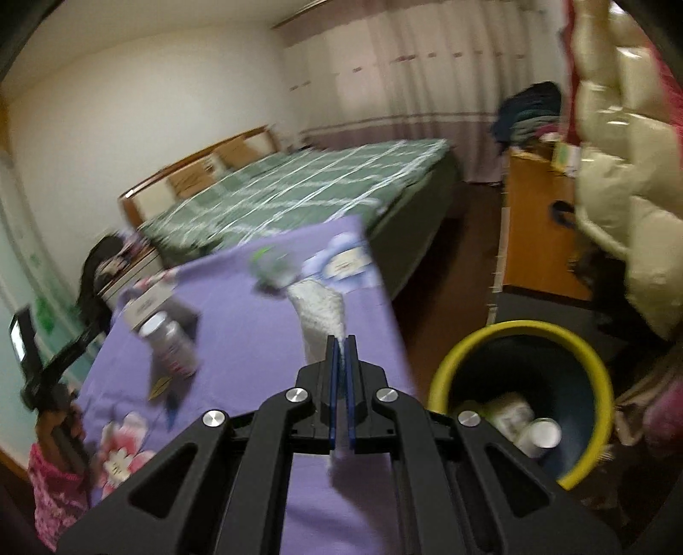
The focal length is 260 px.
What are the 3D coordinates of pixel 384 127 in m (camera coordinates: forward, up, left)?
(2.646, 1.755, -0.534)

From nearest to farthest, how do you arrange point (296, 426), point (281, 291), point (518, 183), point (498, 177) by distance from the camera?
point (296, 426)
point (281, 291)
point (518, 183)
point (498, 177)

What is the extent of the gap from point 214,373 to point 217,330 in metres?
0.08

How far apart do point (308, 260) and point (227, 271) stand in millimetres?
175

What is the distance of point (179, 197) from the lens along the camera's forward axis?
2.01m

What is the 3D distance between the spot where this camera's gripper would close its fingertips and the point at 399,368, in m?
0.13

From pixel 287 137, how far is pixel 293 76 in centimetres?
92.8

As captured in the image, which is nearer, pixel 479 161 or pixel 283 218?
pixel 283 218

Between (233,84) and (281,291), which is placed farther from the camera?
(233,84)

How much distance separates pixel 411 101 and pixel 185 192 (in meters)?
2.49

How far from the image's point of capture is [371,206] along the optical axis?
3.214ft

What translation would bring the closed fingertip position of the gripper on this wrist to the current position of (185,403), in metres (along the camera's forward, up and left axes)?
(0.126, -0.116, 0.190)

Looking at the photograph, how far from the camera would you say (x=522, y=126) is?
4.386ft

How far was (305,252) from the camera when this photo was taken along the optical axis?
45.1cm

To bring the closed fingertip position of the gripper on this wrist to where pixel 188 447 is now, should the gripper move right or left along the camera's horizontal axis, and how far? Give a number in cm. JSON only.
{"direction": "left", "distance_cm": 4.2}

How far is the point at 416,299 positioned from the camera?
1390 millimetres

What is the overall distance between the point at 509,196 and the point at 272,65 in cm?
337.2

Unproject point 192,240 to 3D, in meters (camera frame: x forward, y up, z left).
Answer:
(1.309, 0.215, 0.828)

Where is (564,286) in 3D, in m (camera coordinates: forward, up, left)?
(0.442, -0.017, -0.524)

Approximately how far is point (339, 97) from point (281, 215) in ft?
8.11

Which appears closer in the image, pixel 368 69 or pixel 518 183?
pixel 518 183

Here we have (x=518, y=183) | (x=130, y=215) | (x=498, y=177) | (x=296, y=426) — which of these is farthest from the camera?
(x=498, y=177)

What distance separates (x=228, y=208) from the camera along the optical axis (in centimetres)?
161.9

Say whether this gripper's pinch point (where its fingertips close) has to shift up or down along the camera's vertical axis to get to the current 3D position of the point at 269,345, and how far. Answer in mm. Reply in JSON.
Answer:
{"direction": "down", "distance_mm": 45}

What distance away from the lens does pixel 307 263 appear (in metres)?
0.43

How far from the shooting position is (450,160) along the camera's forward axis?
1672 mm

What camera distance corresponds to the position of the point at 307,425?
0.229ft
